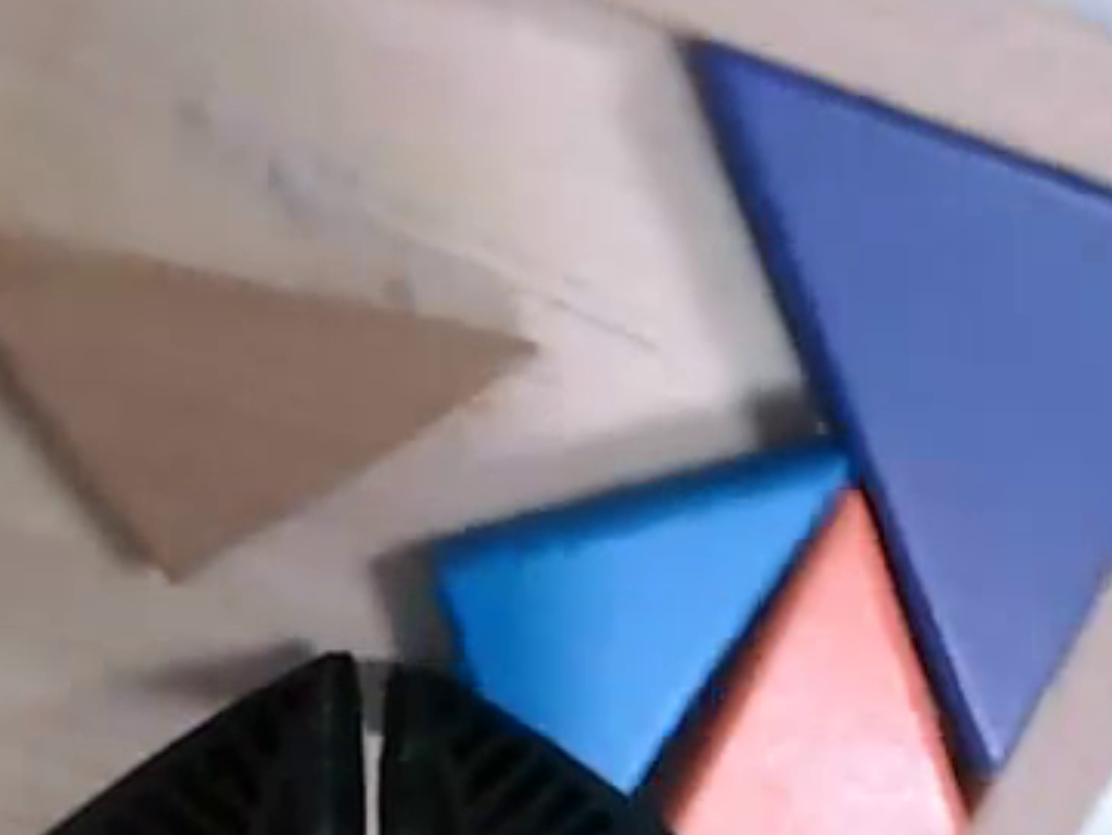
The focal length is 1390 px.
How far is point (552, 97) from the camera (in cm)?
10.7
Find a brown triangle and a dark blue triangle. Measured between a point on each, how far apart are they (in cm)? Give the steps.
Brown triangle: pixel (204, 368), depth ≈ 10.8 cm
Dark blue triangle: pixel (1002, 325), depth ≈ 10.7 cm
Offset across the image ≈ 6.2 cm
Depth offset = 10.8 − 10.7 = 0.1 cm
Straight-line distance = √(offset across the image² + depth offset²) = √(6.2² + 0.1²) = 6.2 cm
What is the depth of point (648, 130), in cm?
10.8
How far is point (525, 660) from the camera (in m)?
0.11
